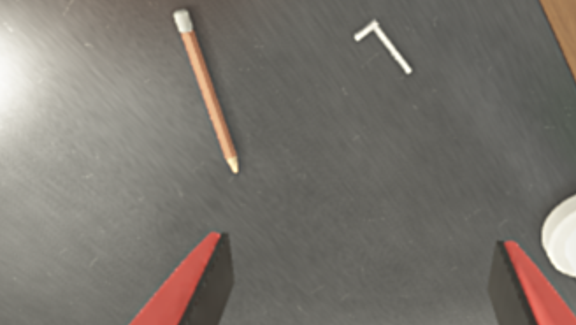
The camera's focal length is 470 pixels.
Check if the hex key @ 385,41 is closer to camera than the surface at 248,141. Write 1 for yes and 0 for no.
1

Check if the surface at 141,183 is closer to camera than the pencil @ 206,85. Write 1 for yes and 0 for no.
0

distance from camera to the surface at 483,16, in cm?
That's 31.6 cm.

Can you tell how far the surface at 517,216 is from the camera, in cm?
Maybe 40.3 cm.

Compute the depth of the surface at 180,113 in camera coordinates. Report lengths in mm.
It's roughly 390 mm from the lens.

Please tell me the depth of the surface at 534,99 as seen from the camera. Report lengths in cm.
That's 34.3 cm.

